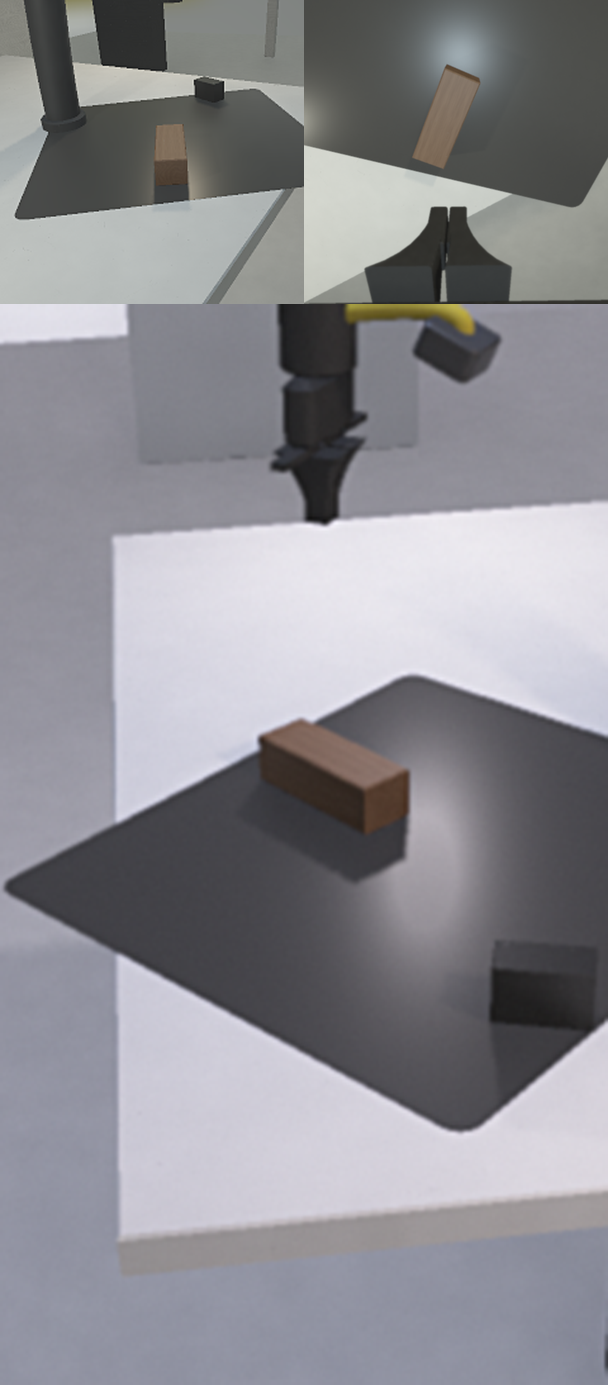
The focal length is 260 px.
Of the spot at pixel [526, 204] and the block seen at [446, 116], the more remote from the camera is the spot at pixel [526, 204].
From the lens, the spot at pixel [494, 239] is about 4.2 feet away.
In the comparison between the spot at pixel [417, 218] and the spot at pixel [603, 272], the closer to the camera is the spot at pixel [417, 218].
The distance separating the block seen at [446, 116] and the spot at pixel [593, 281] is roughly 5.0 feet.
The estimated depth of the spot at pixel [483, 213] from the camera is 4.0 feet.
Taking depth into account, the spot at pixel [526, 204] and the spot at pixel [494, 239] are 0.8 feet apart.
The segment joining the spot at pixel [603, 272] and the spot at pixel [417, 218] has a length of 4.5 feet.
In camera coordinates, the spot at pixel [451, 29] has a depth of 1.0 feet.
